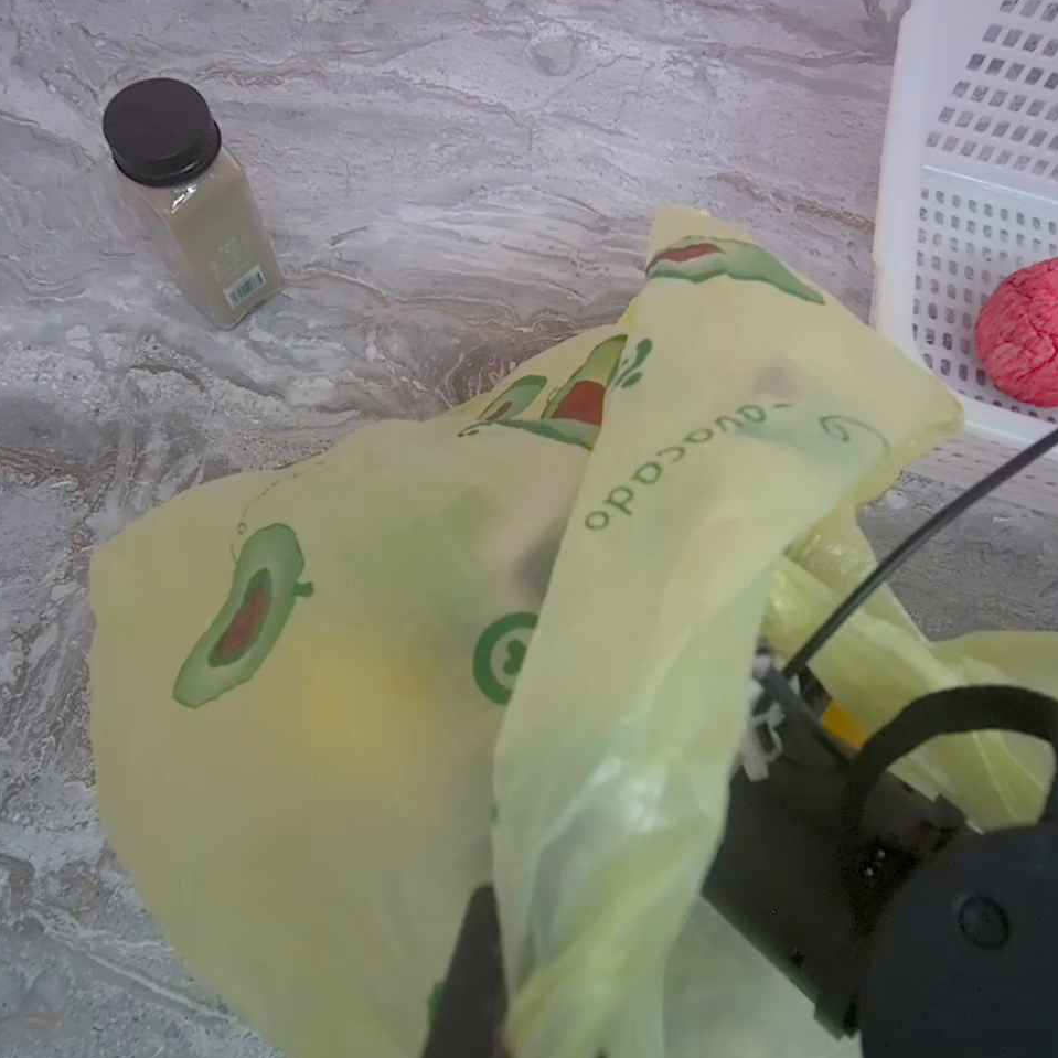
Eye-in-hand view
Does the small bottle have a width below 28 mm? (Y/N)

N

Please state how far the black cap at (159, 119) has to travel left/right, up/down and forward/back, in directions relative to the camera, to get to the small bottle at (188, 184). Measure in mm.

Right 8 mm, down 22 mm, forward 8 mm

Fingers open to 21 mm. Is the black cap at (159, 119) narrow enough for them? (Y/N)

N

